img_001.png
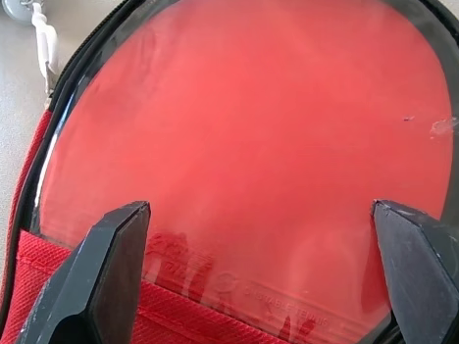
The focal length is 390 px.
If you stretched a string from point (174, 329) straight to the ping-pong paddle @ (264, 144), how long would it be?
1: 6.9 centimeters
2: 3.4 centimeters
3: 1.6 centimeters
1
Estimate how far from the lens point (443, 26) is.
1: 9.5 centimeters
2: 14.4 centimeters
2
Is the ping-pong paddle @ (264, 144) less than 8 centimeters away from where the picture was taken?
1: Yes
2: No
2
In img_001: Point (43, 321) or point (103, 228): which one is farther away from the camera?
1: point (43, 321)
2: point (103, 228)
2
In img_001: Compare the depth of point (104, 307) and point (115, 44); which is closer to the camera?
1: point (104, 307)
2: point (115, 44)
1
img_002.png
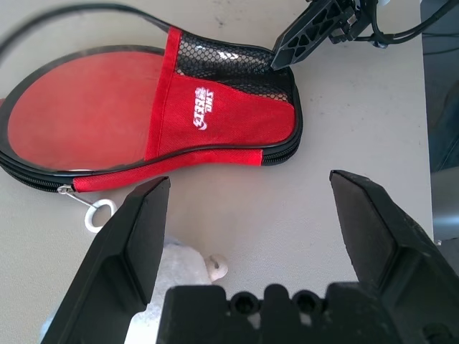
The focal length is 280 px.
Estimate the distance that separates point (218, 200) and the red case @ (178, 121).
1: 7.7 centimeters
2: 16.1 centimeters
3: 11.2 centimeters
1
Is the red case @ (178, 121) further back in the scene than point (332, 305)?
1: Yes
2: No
1
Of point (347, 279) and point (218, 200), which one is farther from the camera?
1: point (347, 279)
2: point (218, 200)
2
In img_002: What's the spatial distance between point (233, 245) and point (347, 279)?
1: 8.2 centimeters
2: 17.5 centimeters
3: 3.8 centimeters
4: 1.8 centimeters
1
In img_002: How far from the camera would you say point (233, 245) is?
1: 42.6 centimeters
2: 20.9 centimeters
2
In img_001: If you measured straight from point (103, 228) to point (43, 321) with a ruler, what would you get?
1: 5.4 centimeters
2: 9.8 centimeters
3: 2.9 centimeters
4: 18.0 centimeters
3
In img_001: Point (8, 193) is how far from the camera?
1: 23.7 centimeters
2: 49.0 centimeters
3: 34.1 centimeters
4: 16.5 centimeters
4
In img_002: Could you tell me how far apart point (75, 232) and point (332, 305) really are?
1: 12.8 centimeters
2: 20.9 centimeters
2
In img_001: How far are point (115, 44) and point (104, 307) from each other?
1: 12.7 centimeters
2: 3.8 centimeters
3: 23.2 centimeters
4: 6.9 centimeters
1
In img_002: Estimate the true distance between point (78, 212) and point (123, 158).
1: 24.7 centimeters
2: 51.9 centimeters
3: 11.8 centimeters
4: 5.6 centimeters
4
